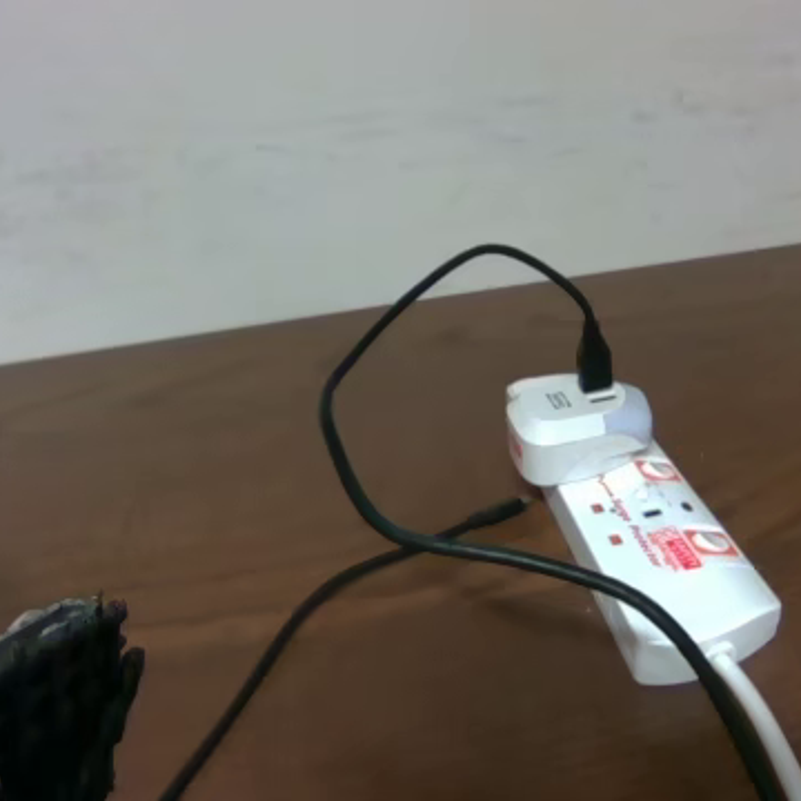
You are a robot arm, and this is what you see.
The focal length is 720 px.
Is the gap between the fingertips and the white adapter at column 581, row 432 smaller than 10 cm? Answer yes or no.
No

